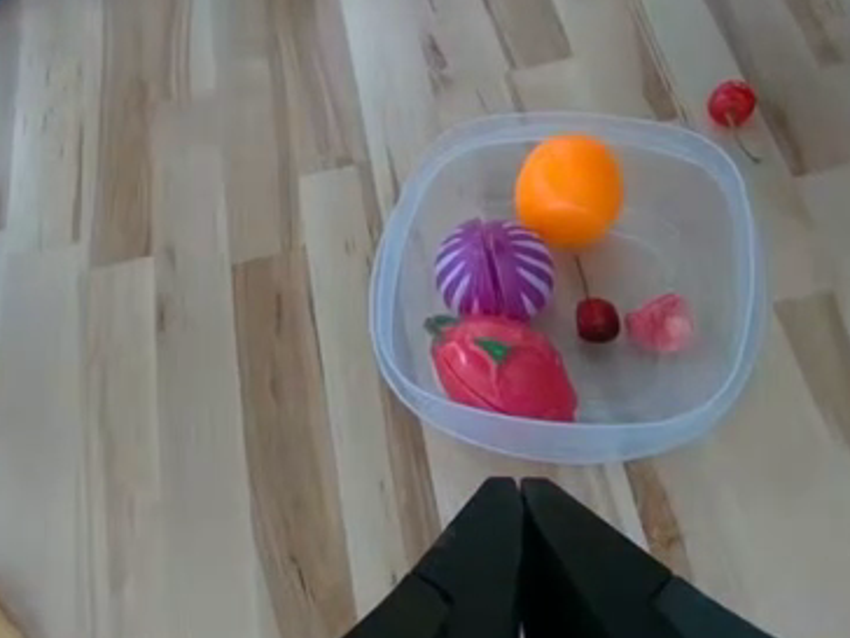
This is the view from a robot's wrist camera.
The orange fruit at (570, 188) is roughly 5 cm across.
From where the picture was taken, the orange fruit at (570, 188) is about 36 cm away.
